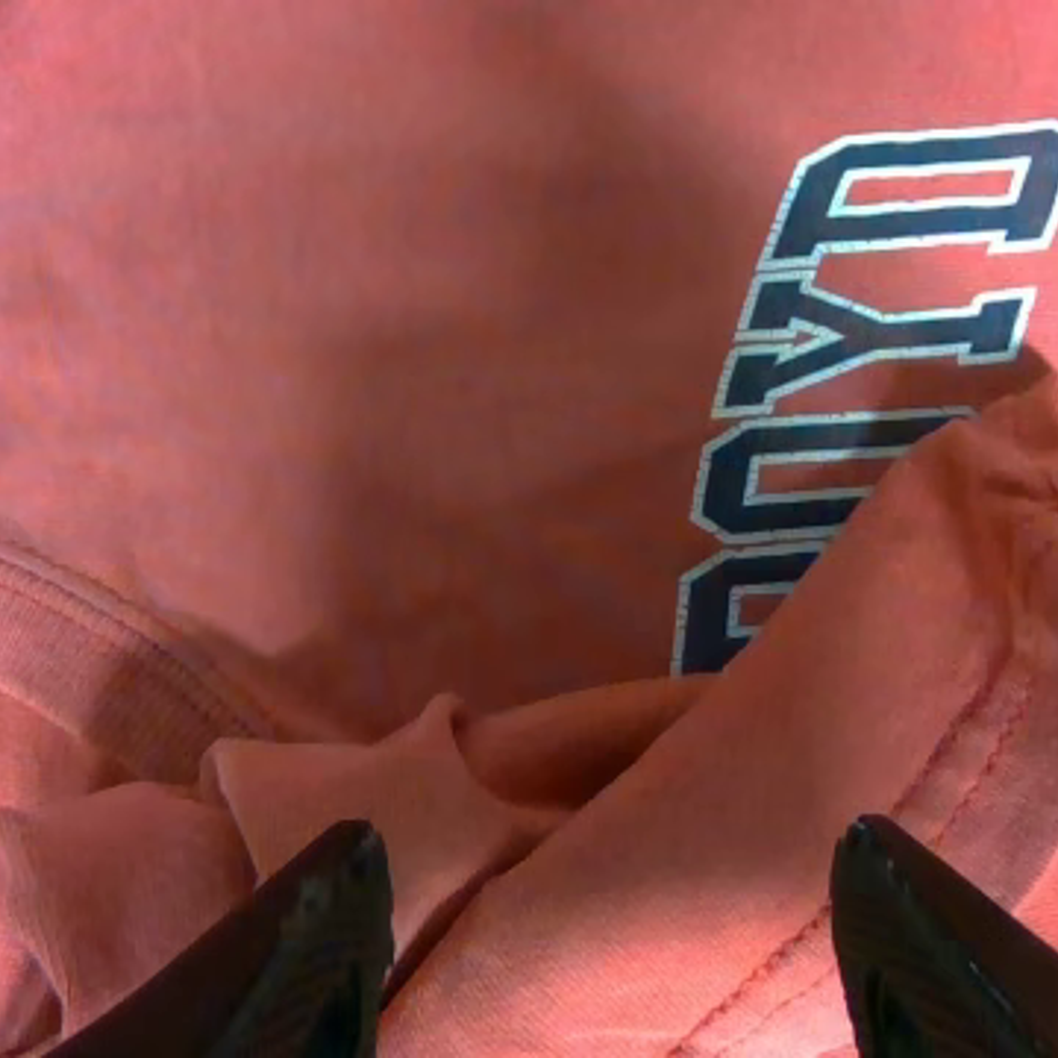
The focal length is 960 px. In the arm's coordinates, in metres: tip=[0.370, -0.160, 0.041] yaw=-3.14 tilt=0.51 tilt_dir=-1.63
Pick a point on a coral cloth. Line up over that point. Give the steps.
Coral cloth: pixel (263, 495)
Where the gripper would land: (598, 811)
Offset right in the image ≈ -0.051 m
Offset up in the image ≈ 0.041 m
Image right, in the arm's axes = (cos(yaw), sin(yaw)) = (cos(-3.14), sin(-3.14)) = (-1.000, -0.002)
Image up, in the arm's axes = (-sin(yaw), cos(yaw)) = (0.002, -1.000)
Move = offset right × image right + offset up × image up = -0.051 × (-1.000, -0.002) + 0.041 × (0.002, -1.000) = (0.051, -0.041) m
New position = tip + move = (0.370, -0.160) + (0.051, -0.041) = (0.421, -0.201) m
Distance to move = √(0.051² + (-0.041)²) = 0.065 m
Lined up to begin with (within 0.02 m)? 0.065 ≥ 0.02, so no
